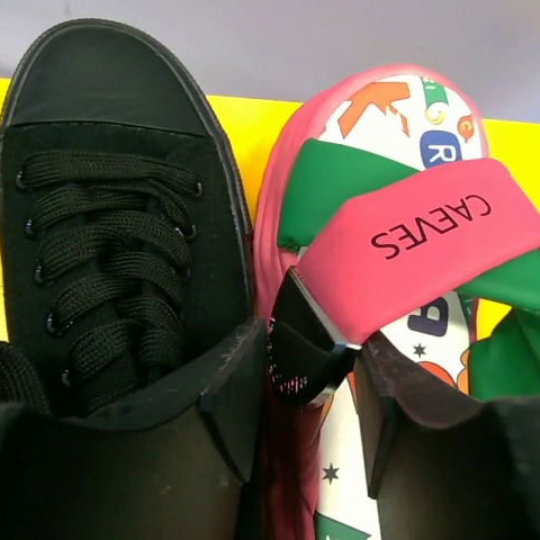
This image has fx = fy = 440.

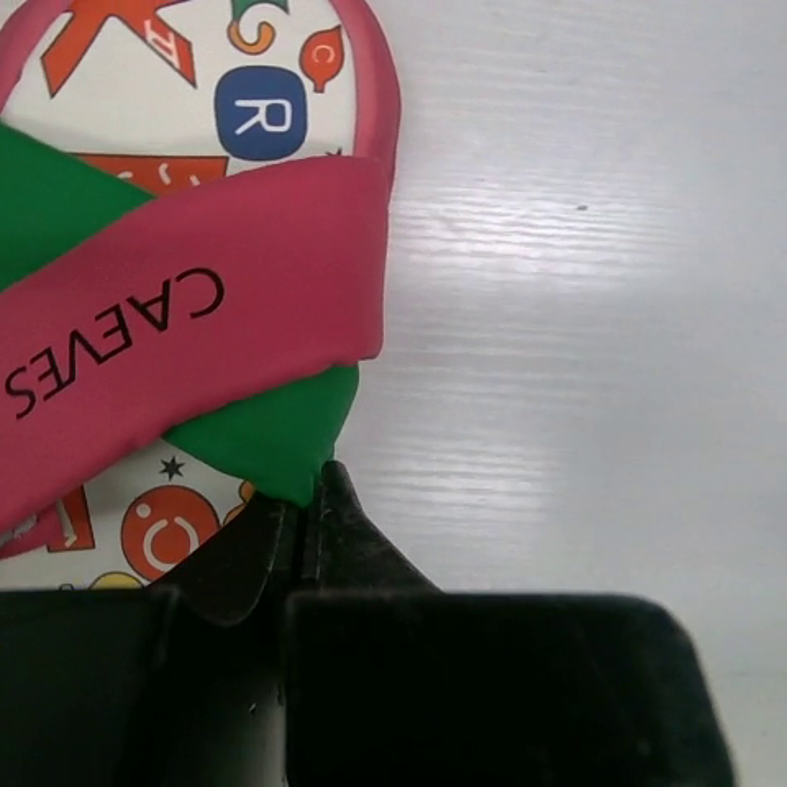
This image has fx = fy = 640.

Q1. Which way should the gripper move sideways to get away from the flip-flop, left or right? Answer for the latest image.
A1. right

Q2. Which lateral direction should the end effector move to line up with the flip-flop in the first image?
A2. right

